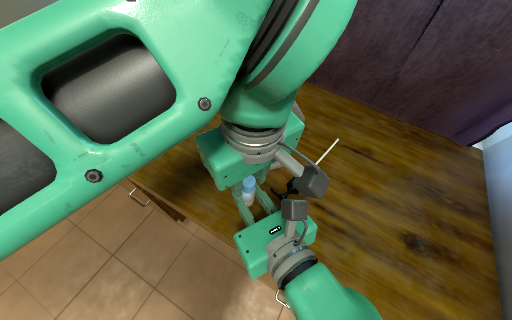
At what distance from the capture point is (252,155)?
0.181 m

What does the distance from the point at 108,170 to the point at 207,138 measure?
114mm

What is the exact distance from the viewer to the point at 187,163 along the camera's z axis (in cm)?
48.8

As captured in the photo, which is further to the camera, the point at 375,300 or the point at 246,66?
the point at 375,300

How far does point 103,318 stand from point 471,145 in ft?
5.278

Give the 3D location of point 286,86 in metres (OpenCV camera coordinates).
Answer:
(0.017, -0.040, 0.103)

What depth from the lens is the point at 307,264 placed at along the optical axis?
228 millimetres

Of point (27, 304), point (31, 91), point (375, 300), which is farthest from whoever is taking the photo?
point (27, 304)

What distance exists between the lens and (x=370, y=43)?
52.2 centimetres

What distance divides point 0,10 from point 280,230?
106.0 centimetres

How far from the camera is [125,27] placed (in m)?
0.068

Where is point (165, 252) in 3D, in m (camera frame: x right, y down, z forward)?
(-0.498, 0.509, 1.047)

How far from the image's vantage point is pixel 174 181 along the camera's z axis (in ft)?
1.509

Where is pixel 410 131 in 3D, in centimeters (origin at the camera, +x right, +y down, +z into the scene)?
(49.5, -9.1, 60.9)

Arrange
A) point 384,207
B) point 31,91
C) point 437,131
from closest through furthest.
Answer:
1. point 31,91
2. point 384,207
3. point 437,131

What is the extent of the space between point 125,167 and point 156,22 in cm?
5.8

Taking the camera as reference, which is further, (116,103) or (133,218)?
(133,218)

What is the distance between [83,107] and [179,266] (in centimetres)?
116.3

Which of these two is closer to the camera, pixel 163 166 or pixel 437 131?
pixel 163 166

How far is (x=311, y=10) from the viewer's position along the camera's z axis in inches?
3.15

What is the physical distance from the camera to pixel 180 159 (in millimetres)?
493

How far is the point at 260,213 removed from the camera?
0.435 m

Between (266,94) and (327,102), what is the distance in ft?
2.003
